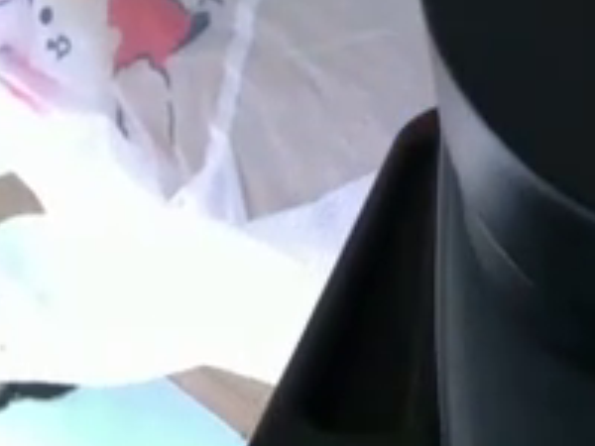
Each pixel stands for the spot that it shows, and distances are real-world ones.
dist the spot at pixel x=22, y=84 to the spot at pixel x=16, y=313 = 12.3cm
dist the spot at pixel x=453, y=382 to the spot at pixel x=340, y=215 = 26.7cm
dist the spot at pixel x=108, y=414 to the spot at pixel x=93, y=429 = 5.5cm
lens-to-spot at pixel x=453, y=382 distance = 7.6cm
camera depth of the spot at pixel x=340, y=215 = 34.2cm
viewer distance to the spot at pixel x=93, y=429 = 178.5cm
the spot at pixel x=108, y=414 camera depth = 175.0cm
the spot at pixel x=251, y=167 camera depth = 37.1cm
